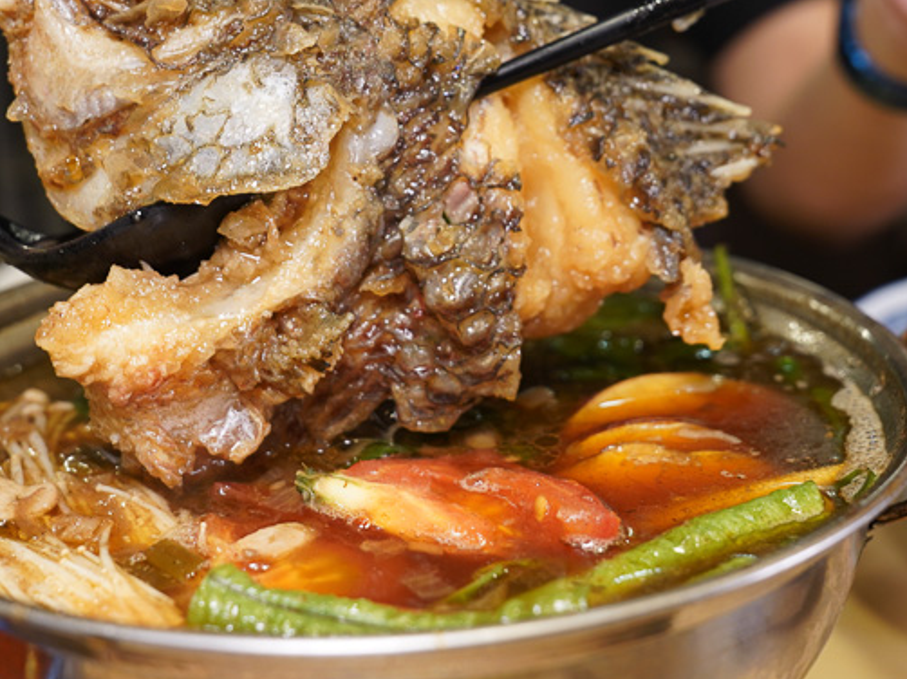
Question: How long do you think the tomato slice at <468, 506> is?
Answer: Approximately 6.3 cm.

Question: How distant is the tomato slice at <468, 506> from the long bean at <535, 602>?
Answer: Somewhere around 4.4 cm.

